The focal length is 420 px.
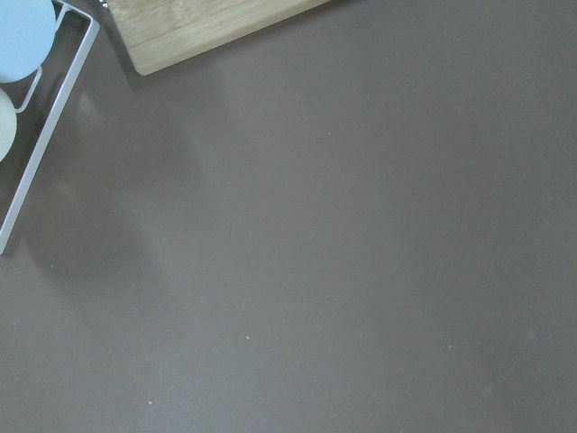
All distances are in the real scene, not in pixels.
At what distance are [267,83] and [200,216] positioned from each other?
0.131 meters

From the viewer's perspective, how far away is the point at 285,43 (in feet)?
1.192

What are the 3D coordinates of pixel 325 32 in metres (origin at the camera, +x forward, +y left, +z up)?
(0.363, -0.032, 0.161)

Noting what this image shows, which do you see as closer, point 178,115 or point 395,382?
point 178,115

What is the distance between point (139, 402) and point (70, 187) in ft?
0.671

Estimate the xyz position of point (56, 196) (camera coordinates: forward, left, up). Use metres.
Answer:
(0.368, 0.204, 0.020)

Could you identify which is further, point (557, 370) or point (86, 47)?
point (557, 370)

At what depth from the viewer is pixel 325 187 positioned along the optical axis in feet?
1.226

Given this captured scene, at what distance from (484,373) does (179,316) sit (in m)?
0.287

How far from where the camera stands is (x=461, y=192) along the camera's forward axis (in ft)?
1.238

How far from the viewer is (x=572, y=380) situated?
39.4cm

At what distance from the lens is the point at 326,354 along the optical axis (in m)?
0.386

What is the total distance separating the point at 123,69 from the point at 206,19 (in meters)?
0.085

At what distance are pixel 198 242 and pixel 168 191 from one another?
0.052 meters

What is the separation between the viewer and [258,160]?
37.0 centimetres

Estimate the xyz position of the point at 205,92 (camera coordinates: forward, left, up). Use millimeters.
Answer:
(365, 73, 110)

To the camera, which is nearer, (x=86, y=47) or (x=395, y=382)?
(x=86, y=47)

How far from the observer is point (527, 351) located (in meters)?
0.391

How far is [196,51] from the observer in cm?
35.2

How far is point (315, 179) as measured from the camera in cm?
37.3

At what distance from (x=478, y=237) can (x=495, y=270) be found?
1.36 inches
